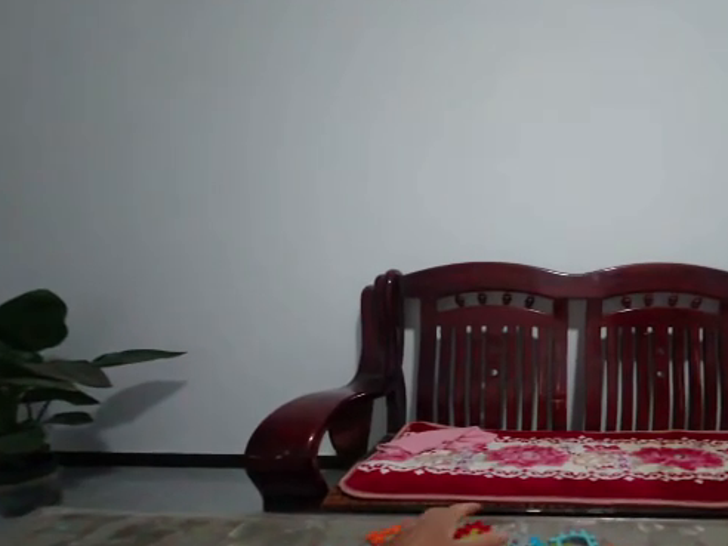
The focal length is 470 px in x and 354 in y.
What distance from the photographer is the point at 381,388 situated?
4.391 feet

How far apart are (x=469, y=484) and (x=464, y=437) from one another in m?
0.355

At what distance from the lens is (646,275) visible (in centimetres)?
123.5

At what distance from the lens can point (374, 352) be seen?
56.26 inches

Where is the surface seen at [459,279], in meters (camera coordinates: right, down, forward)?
(0.265, 0.014, 1.392)

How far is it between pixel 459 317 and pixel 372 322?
0.844 feet

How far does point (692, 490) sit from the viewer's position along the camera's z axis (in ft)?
2.121

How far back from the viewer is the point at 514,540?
1.428ft

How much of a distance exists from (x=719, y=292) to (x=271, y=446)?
4.168 ft

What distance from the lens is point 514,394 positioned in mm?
1241

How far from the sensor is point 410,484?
86.5 centimetres

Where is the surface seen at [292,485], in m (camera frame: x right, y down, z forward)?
(-0.146, 0.517, 0.872)

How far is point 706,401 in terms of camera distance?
107.7 cm

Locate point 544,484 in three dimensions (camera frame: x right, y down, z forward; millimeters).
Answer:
(317, 529, 762)

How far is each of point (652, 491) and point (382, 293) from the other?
0.995 m

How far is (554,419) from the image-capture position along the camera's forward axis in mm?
1183
